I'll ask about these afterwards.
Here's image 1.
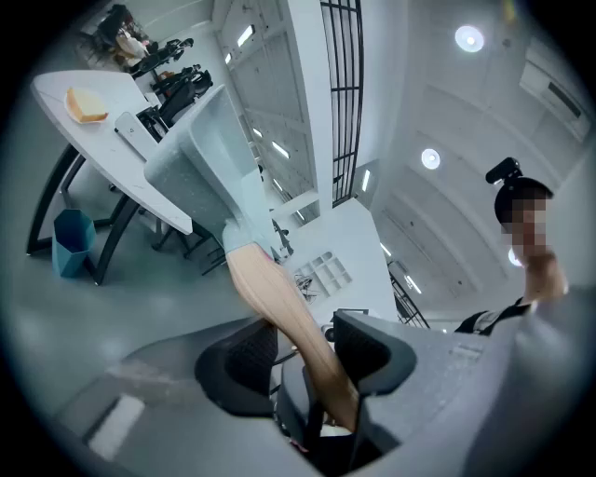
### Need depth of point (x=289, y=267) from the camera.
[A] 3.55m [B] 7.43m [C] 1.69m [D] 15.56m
[A] 3.55m

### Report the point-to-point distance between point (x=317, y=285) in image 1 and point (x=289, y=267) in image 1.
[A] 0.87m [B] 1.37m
[A] 0.87m

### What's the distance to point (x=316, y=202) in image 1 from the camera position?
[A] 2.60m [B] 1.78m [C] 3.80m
[C] 3.80m

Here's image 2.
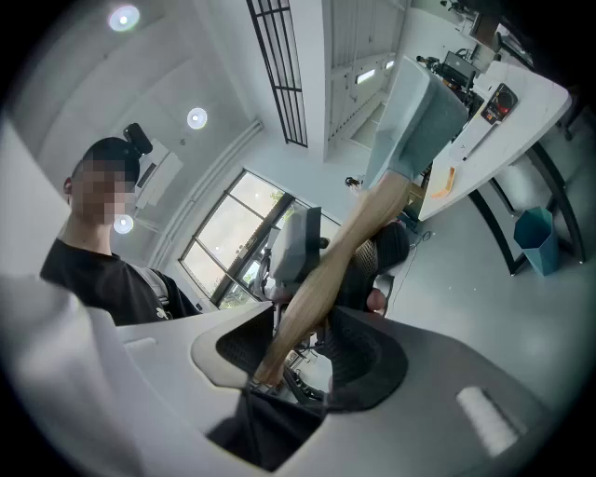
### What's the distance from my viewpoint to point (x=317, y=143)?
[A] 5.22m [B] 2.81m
[B] 2.81m

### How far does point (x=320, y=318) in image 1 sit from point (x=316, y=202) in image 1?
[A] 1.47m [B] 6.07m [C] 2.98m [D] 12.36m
[C] 2.98m

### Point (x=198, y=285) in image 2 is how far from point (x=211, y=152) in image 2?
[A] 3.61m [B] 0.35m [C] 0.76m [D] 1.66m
[A] 3.61m

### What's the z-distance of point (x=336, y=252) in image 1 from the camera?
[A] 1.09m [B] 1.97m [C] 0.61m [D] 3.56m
[D] 3.56m

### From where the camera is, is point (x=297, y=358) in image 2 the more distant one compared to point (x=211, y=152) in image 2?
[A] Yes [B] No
[B] No

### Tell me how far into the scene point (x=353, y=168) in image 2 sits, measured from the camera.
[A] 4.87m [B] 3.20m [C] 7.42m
[B] 3.20m

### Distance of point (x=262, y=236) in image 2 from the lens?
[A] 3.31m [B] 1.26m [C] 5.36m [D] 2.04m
[A] 3.31m

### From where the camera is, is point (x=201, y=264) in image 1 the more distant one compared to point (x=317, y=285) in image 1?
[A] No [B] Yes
[A] No

